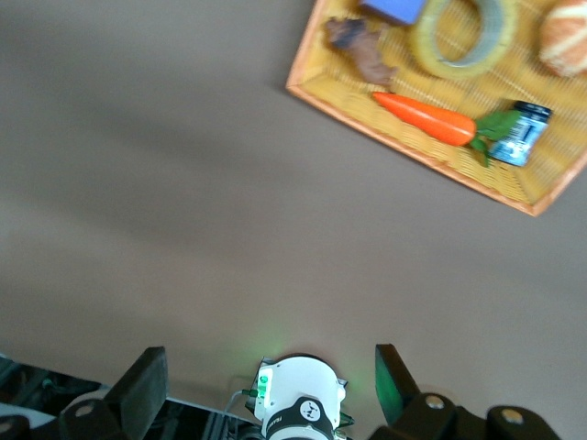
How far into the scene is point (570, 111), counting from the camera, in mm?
470 mm or so.
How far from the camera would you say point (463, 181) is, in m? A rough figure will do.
It's roughly 0.48 m from the lens.
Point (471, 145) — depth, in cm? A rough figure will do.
Point (471, 145) sits about 49 cm away.
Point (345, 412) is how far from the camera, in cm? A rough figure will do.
About 78 cm from the camera.
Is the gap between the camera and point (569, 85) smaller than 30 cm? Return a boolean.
false
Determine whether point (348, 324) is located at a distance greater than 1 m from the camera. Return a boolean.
false
